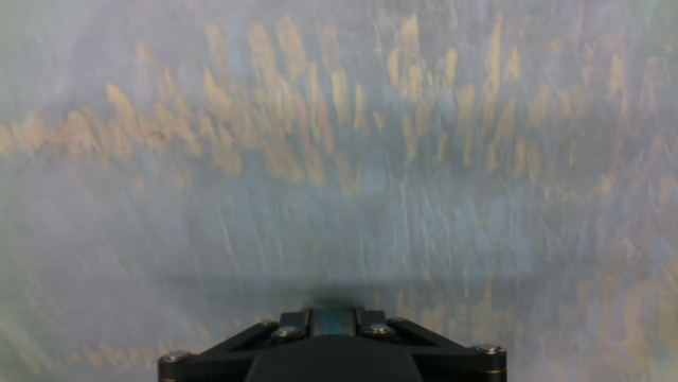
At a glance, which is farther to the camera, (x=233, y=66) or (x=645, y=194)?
(x=645, y=194)

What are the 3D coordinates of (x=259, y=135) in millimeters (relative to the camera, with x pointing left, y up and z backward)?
(35, 21, -200)

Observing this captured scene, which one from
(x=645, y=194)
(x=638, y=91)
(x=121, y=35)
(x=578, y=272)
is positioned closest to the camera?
(x=121, y=35)

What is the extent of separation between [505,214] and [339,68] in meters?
0.108

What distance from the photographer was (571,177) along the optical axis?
8.67 inches

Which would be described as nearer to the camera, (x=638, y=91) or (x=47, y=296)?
(x=638, y=91)

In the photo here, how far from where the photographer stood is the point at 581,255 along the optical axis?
0.246 m

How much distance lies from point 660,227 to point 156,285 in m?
0.254

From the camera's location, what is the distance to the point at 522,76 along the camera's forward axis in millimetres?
192

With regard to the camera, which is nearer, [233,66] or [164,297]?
[233,66]

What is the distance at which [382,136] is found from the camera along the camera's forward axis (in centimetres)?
20.3

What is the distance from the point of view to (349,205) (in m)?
0.222

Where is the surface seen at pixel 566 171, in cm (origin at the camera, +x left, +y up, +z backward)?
(-10.2, 0.7, -21.8)

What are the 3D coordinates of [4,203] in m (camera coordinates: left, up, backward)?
(0.149, -0.007, -0.211)

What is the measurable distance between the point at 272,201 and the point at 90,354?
0.148 metres

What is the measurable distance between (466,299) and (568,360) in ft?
0.292

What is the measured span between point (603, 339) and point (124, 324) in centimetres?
27.2

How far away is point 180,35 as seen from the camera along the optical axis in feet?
0.579

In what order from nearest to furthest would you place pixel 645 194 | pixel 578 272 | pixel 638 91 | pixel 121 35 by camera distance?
pixel 121 35 < pixel 638 91 < pixel 645 194 < pixel 578 272

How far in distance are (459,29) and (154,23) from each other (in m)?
0.112

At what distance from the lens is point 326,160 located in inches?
8.21

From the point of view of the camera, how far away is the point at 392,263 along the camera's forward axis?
24.3cm

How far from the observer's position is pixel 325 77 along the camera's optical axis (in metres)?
0.188
